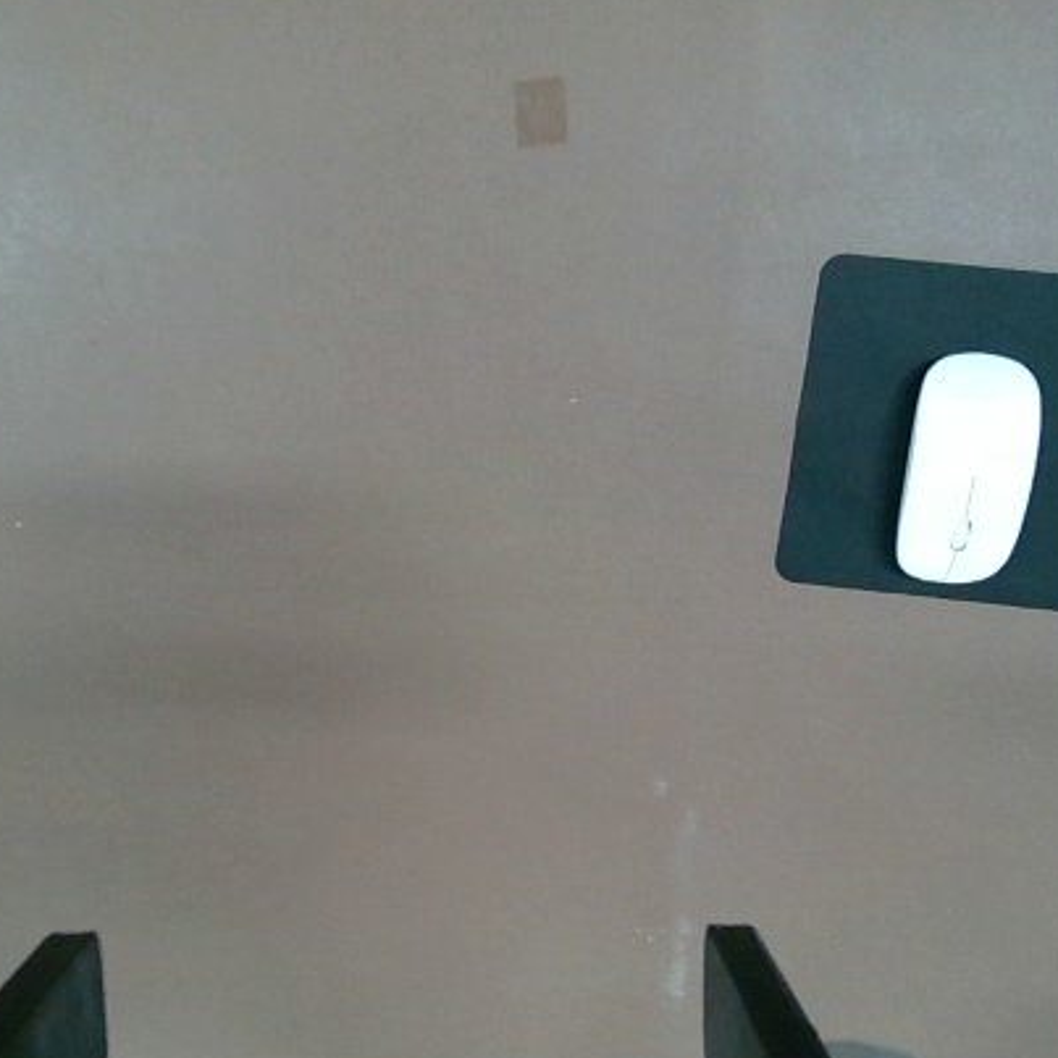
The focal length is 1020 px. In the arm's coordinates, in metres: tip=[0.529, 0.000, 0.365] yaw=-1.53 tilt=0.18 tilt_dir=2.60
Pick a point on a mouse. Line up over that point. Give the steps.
Mouse: at (970, 471)
Going straight down, the gripper lands at: (523, 513)
Error right in the image ≈ 0.212 m
Error up in the image ≈ 0.023 m
Image right, in the arm's axes = (cos(yaw), sin(yaw)) = (cos(-1.53), sin(-1.53)) = (0.041, -0.999)
Image up, in the arm's axes = (-sin(yaw), cos(yaw)) = (0.999, 0.041)
Move = error right × image right + error up × image up = 0.212 × (0.041, -0.999) + 0.023 × (0.999, 0.041) = (0.032, -0.211) m
Target = tip + move = (0.529, 0.000) + (0.032, -0.211) = (0.561, -0.211) m
Length of the move = √(0.032² + (-0.211)²) = 0.213 m
Lined up before moving (within 0.02 m)? 0.213 ≥ 0.02, so no
